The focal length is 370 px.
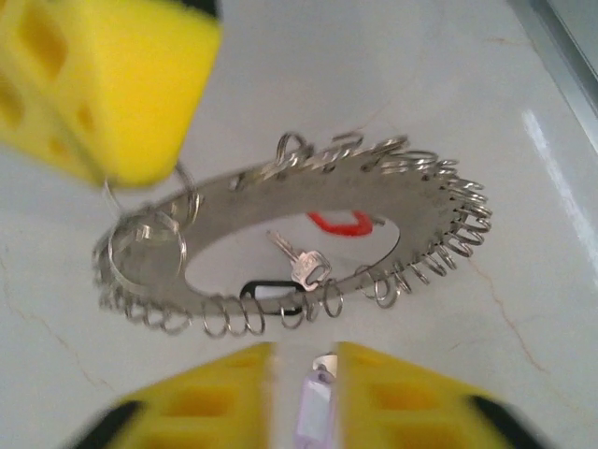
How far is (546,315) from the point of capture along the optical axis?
0.182 metres

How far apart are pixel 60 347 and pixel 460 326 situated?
1.003 feet

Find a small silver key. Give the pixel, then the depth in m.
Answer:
(301, 265), 0.238 m

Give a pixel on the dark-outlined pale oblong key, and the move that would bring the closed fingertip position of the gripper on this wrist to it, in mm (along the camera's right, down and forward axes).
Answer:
[272, 293], offset (-19, 10, 148)

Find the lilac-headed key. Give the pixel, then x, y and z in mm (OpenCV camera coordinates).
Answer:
[313, 415], at (8, 111, 211)

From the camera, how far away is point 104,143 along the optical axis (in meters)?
0.070

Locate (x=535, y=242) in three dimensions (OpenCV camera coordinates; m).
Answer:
(0.125, 0.010, 0.192)

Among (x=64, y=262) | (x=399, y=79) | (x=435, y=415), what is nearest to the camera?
(x=435, y=415)

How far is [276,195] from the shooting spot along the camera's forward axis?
0.094 metres

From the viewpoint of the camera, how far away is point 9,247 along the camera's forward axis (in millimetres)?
361

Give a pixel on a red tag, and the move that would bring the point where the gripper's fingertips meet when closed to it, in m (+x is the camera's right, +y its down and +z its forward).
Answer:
(341, 228), offset (0.025, -0.032, 0.142)

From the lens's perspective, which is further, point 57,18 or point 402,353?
point 402,353

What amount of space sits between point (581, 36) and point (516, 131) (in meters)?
0.067

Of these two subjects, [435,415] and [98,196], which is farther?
[98,196]

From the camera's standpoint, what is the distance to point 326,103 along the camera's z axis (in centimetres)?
26.4

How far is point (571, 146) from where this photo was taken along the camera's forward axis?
198 mm

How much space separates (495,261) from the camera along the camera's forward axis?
19.7 cm

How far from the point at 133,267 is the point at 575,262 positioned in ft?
0.665

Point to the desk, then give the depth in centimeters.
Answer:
[533,319], 18.4 centimeters

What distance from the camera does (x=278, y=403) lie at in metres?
0.221

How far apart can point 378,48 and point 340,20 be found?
0.044 metres

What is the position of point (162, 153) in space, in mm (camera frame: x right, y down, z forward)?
(-30, -15, 79)

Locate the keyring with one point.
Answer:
(272, 200)
